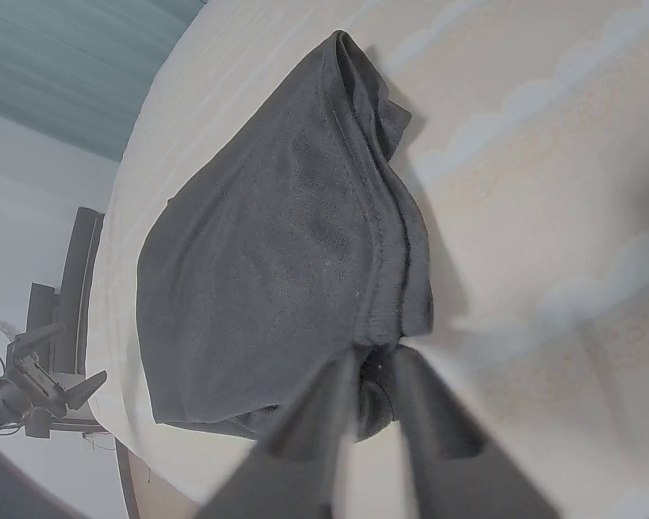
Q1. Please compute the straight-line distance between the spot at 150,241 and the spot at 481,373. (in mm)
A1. 271

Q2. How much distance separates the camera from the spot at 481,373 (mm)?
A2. 93

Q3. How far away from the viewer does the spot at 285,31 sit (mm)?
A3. 248

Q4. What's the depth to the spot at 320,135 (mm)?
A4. 130

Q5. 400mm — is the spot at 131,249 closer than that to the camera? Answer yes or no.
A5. No.

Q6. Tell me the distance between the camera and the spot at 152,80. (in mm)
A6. 1523

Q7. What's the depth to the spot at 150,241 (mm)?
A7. 253

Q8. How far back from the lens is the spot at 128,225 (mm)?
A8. 561

